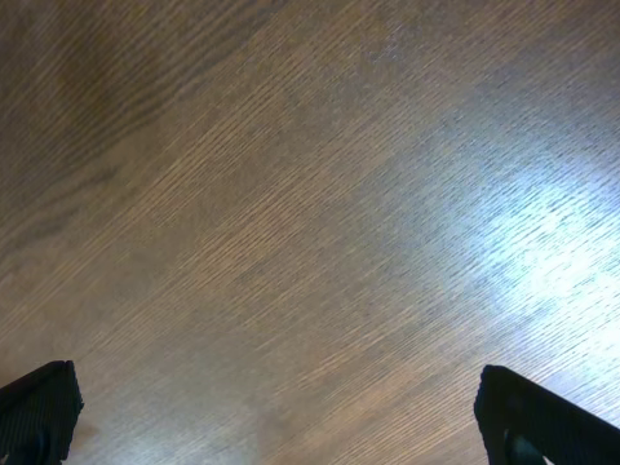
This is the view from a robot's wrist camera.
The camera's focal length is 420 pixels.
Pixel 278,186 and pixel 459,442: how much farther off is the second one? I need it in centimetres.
Close to 6.2 cm.
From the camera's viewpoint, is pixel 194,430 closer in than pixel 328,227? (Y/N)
N
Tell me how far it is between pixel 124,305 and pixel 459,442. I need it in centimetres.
Approximately 25.5 cm.
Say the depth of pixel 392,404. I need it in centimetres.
Roughly 29.9 cm from the viewpoint.
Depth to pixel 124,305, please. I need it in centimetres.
Maybe 27.0 cm.
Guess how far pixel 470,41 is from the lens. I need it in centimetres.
It's roughly 22.7 cm from the lens.
